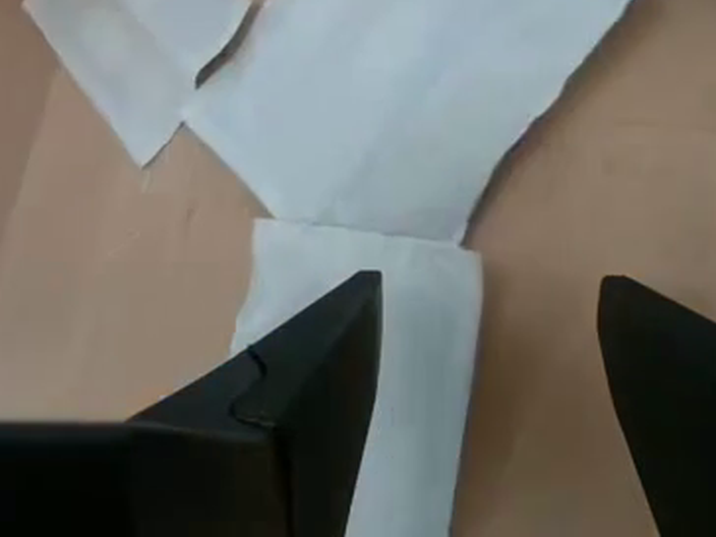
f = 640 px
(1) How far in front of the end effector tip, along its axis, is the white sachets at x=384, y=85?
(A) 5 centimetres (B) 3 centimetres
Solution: (A)
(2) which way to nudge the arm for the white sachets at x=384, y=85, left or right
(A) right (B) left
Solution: (B)
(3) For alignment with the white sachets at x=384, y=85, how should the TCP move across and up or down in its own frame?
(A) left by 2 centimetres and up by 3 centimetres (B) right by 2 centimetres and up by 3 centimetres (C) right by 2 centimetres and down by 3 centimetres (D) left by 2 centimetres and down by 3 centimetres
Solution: (A)
